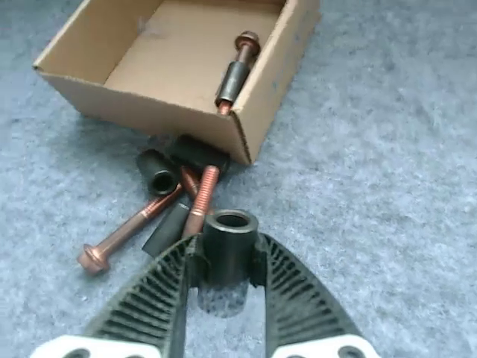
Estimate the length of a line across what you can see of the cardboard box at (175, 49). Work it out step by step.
True size ≈ 15.8 cm
Endpoints: (70, 17), (288, 84)
Size in the image = sqrt((288 - 70)^2 + (84 - 17)^2) = 228 px
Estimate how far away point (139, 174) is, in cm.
23.0
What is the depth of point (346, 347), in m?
0.073
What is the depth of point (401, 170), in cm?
19.9
